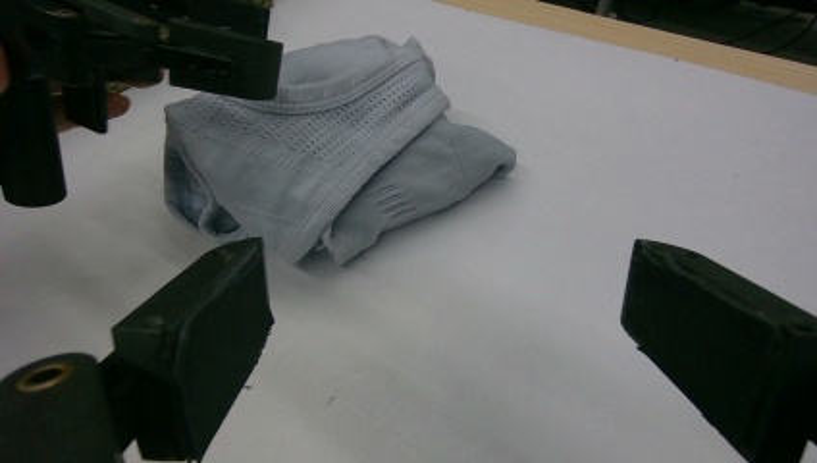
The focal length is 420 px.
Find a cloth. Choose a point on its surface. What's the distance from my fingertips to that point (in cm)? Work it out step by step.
Where the fingertips would meet: pixel (440, 255), depth ≈ 11.2 cm
Cloth: pixel (274, 161), depth ≈ 21.3 cm
Ahead = object depth − fingertip depth = 21.3 − 11.2 = 10.1 cm
Right of the fingertips ≈ -7.6 cm
Down from the fingertips ≈ -4.2 cm
Straight-line distance = √(ahead² + right² + down²) = √(10.1² + (-7.6)² + (-4.2)²) = 13.3 cm
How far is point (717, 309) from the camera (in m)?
0.069
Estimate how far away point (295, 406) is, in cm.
19.7
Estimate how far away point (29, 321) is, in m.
0.227
